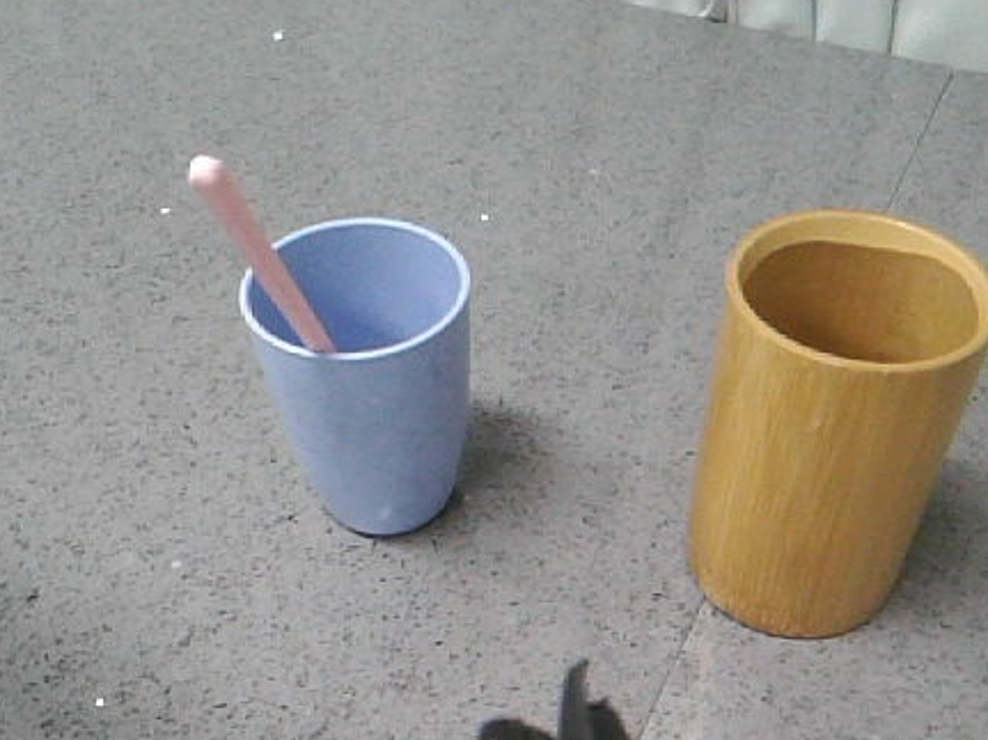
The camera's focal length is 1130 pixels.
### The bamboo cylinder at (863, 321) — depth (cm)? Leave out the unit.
39.3

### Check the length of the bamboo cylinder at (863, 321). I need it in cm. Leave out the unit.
14.9

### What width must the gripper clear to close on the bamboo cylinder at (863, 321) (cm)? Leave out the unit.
7.6

